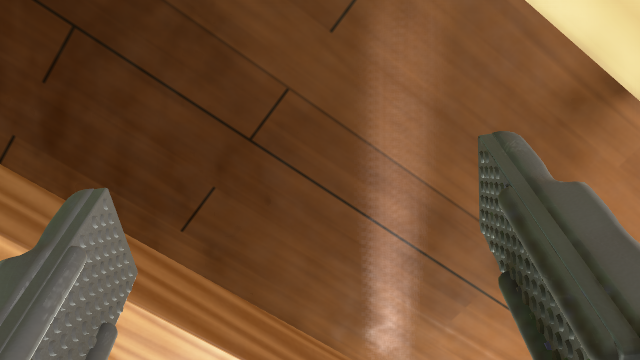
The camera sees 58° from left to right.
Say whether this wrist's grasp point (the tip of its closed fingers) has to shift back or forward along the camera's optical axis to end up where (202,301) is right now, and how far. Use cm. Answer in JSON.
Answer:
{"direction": "forward", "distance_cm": 25.6}

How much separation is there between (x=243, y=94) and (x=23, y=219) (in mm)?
740

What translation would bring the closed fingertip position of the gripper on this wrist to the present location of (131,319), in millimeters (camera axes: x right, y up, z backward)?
(-116, -83, -220)

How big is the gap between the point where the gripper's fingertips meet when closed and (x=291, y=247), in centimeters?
109.3

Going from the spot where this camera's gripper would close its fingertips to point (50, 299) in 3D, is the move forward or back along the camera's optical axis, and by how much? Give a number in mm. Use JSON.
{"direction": "back", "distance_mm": 43}

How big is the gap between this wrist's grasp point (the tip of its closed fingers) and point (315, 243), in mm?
1087

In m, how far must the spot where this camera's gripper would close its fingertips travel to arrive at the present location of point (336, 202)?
1.035

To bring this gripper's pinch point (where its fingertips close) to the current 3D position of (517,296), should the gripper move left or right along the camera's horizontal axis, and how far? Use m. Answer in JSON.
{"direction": "right", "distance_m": 0.048}

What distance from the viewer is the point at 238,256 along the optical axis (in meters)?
1.245

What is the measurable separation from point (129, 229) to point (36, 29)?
0.429 metres

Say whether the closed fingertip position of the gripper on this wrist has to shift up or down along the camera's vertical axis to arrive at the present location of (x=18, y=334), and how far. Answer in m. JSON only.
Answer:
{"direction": "down", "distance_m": 0.020}

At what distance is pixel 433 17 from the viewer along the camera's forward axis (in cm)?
101.7

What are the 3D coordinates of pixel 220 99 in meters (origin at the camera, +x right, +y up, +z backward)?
(-0.187, 0.151, -1.081)

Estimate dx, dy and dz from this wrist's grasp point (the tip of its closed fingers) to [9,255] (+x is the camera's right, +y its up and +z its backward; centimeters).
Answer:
(-18.2, -3.9, -19.6)

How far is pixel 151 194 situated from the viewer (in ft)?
3.843

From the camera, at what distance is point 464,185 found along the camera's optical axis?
3.851ft

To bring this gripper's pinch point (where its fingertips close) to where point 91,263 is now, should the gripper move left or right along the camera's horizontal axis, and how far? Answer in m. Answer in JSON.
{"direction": "left", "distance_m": 0.047}

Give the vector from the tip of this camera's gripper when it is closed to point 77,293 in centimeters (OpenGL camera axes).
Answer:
(-4.7, -1.8, 2.8)

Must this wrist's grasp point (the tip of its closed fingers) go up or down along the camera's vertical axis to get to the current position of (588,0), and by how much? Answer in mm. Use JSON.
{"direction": "up", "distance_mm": 161}

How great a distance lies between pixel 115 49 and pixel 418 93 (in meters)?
0.559
